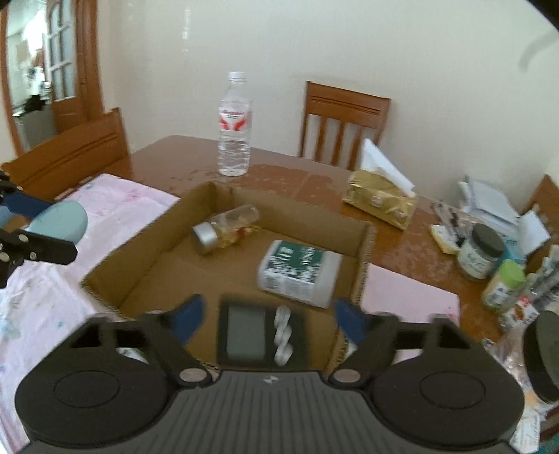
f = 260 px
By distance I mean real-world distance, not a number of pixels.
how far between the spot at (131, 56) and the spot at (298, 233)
roughly 182.7 cm
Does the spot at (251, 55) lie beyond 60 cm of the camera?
yes
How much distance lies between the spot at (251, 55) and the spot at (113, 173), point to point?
roughly 96.0 cm
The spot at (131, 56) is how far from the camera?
roughly 126.2 cm
